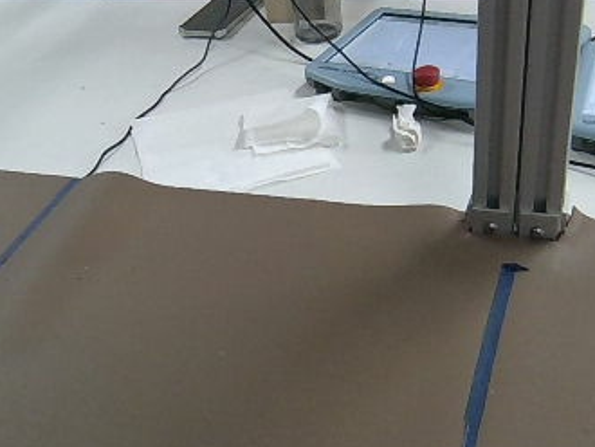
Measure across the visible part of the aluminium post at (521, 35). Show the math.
Actual size ≈ 5.9 cm
Edges: (478, 33), (577, 38)
Size in pixels = √((577 − 478)² + (38 − 33)²) = 99 px
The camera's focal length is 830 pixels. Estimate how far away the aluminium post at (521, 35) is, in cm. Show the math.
Depth = focal length × actual size ÷ size in pixels = 830 × 5.9 ÷ 99 = 49.5 cm
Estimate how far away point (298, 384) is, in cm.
53.6
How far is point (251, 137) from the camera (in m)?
1.001
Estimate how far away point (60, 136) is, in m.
1.089
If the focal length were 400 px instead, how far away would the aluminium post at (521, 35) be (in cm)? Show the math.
Depth = focal length × actual size ÷ size in pixels = 400 × 5.9 ÷ 99 = 23.8 cm
